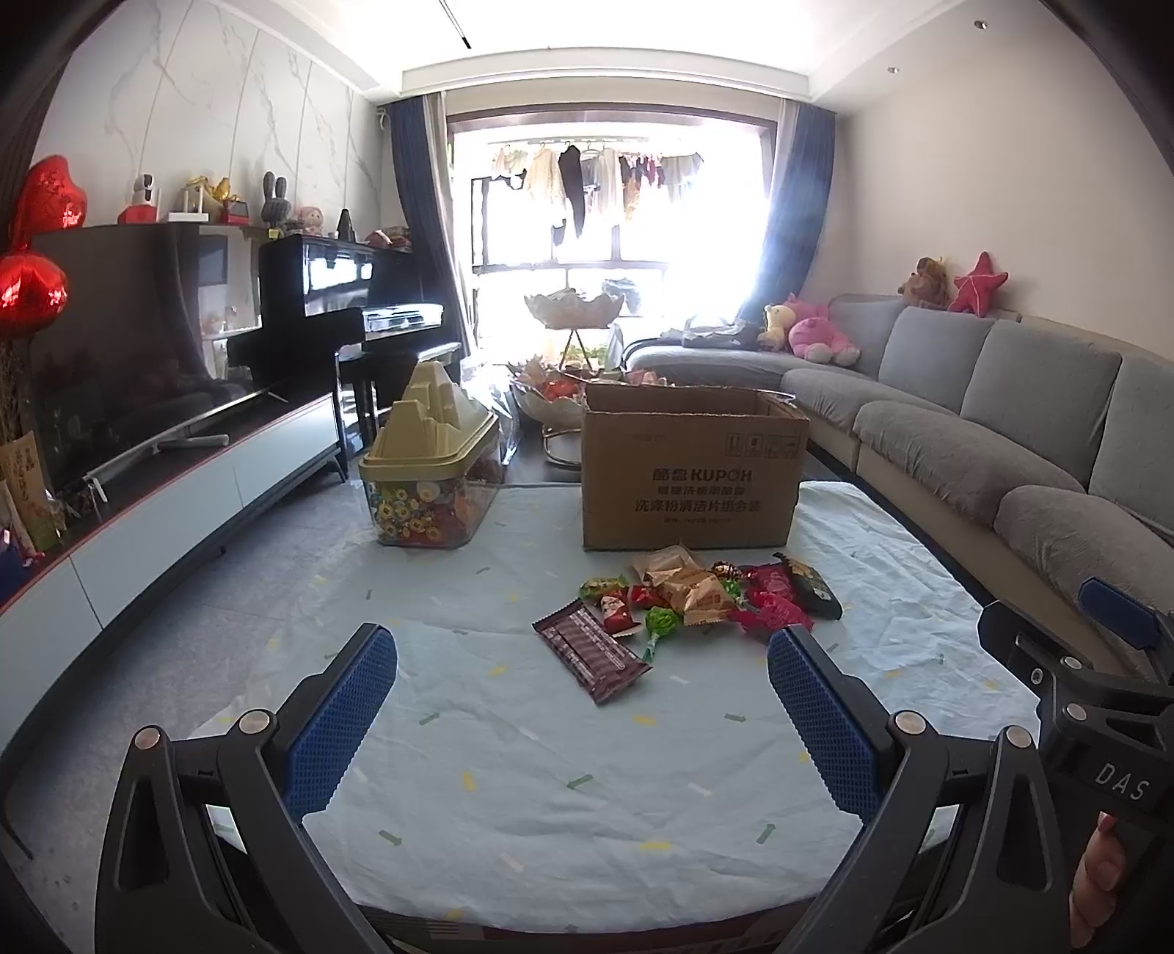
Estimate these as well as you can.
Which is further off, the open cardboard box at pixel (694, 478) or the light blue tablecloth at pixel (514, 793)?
open cardboard box
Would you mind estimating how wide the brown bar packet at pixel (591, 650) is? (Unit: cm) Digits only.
4.0
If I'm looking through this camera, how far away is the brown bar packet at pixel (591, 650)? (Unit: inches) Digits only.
12.7
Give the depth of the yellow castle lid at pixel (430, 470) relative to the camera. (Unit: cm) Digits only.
43.8
